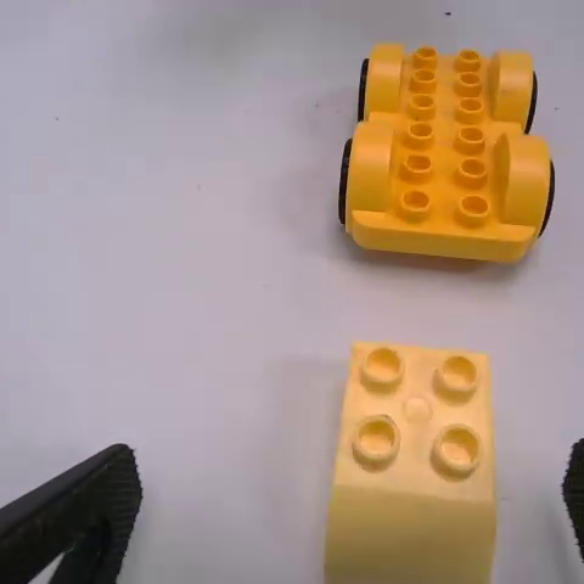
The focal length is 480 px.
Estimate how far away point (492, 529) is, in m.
0.089
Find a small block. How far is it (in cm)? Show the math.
Pixel: (415, 486)
Edge pixels: (334, 462), (495, 469)
Size in the image = √((495 − 334)² + (469 − 462)²) = 161 px
Real size ≈ 3.2 cm
Depth = focal length × real size / size in the image = 480 × 3.2 / 161 = 9.5 cm
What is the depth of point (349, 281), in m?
0.147
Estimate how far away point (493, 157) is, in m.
0.145
